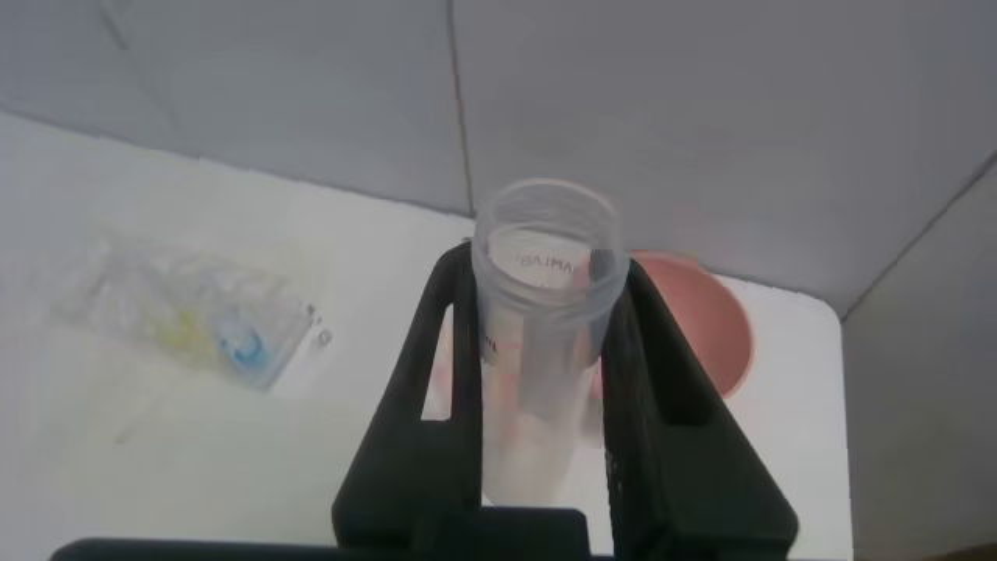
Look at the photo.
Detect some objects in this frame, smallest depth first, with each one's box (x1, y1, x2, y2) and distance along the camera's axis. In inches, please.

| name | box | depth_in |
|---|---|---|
| pink bowl | [634, 251, 754, 397] | 16.8 |
| clear plastic bag | [56, 235, 310, 390] | 20.3 |

